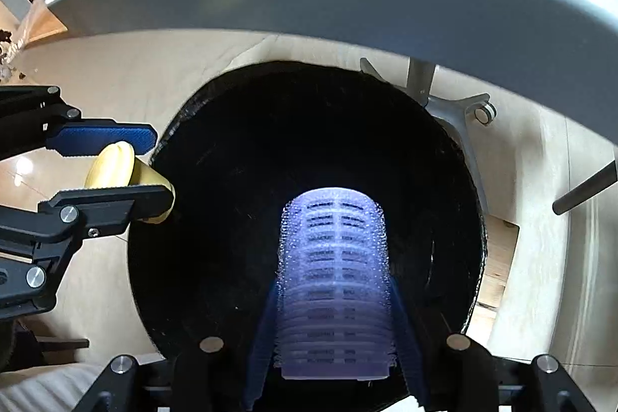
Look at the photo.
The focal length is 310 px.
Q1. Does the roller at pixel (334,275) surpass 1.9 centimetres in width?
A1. yes

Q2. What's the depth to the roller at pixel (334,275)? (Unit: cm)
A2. 10.3 centimetres

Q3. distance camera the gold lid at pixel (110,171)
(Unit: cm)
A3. 10.3 centimetres

